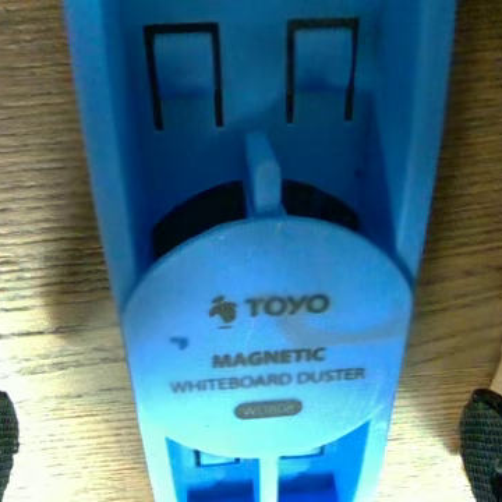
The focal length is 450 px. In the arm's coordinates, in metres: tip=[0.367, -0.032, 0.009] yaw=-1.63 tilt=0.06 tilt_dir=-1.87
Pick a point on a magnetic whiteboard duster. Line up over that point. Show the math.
Magnetic whiteboard duster: pixel (271, 321)
Spot straight below the gripper: (239, 412)
Error right in the image ≈ 0.004 m
Error up in the image ≈ 0.026 m
Image right, in the arm's axes = (cos(yaw), sin(yaw)) = (cos(-1.63), sin(-1.63)) = (-0.059, -0.998)
Image up, in the arm's axes = (-sin(yaw), cos(yaw)) = (0.998, -0.059)
Move = error right · image right + error up · image up = 0.004 · (-0.059, -0.998) + 0.026 · (0.998, -0.059) = (0.026, -0.006) m
New position = tip + move = (0.367, -0.032) + (0.026, -0.006) = (0.393, -0.038) m
Distance to move = √(0.026² + (-0.006)²) = 0.027 m
Lined up before moving (within 0.02 m)? 0.027 ≥ 0.02, so no
